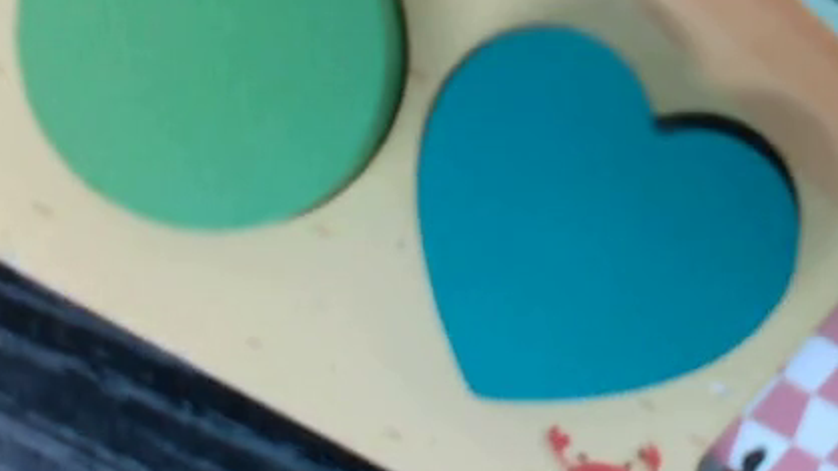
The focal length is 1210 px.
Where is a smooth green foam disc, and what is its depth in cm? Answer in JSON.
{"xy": [207, 33], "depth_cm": 7.4}
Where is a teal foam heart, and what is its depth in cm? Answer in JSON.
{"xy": [588, 243], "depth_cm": 7.8}
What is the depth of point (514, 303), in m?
0.080
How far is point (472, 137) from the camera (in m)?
0.077
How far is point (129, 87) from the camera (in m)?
0.075
